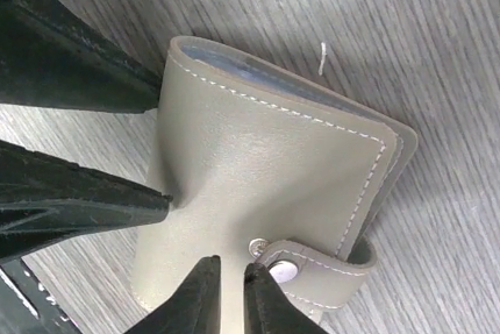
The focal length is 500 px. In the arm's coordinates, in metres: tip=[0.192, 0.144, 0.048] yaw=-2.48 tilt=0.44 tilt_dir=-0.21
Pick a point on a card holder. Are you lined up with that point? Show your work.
Card holder: at (265, 170)
Going straight down, the gripper lands at: (242, 248)
Error right in the image ≈ 0.007 m
Error up in the image ≈ 0.030 m
Image right, in the arm's axes = (cos(yaw), sin(yaw)) = (cos(-2.48), sin(-2.48)) = (-0.789, -0.614)
Image up, in the arm's axes = (-sin(yaw), cos(yaw)) = (0.614, -0.789)
Move = error right × image right + error up × image up = 0.007 × (-0.789, -0.614) + 0.030 × (0.614, -0.789) = (0.013, -0.028) m
New position = tip + move = (0.192, 0.144) + (0.013, -0.028) = (0.205, 0.116) m
Length of the move = √(0.013² + (-0.028)²) = 0.031 m
Lined up (within 0.02 m)? 0.031 ≥ 0.02, so no
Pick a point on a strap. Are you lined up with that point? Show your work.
Strap: at (329, 275)
Going straight down, the gripper lands at: (242, 248)
Error right in the image ≈ 0.028 m
Error up in the image ≈ -0.004 m
Image right, in the arm's axes = (cos(yaw), sin(yaw)) = (cos(-2.48), sin(-2.48)) = (-0.789, -0.614)
Image up, in the arm's axes = (-sin(yaw), cos(yaw)) = (0.614, -0.789)
Move = error right × image right + error up × image up = 0.028 × (-0.789, -0.614) + (-0.004) × (0.614, -0.789) = (-0.025, -0.014) m
New position = tip + move = (0.192, 0.144) + (-0.025, -0.014) = (0.167, 0.130) m
Length of the move = √((-0.025)² + (-0.014)²) = 0.029 m
Lined up (within 0.02 m)? 0.029 ≥ 0.02, so no
